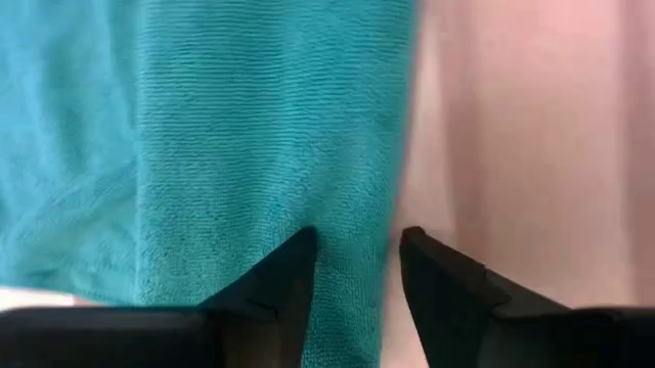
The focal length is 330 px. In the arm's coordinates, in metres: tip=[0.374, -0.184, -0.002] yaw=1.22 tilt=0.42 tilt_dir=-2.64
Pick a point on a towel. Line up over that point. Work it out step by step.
Towel: at (203, 112)
Spot straight below the gripper: (360, 245)
Gap right in the picture ≈ -0.046 m
Gap up in the picture ≈ 0.043 m
Picture right, in the arm's axes = (cos(yaw), sin(yaw)) = (cos(1.22), sin(1.22)) = (0.344, 0.939)
Picture up, in the arm's axes = (-sin(yaw), cos(yaw)) = (-0.939, 0.344)
Move = gap right × picture right + gap up × picture up = -0.046 × (0.344, 0.939) + 0.043 × (-0.939, 0.344) = (-0.056, -0.028) m
Target = tip + move = (0.374, -0.184) + (-0.056, -0.028) = (0.318, -0.212) m
Length of the move = √((-0.056)² + (-0.028)²) = 0.063 m
Lined up before moving (within 0.02 m)? 0.063 ≥ 0.02, so no
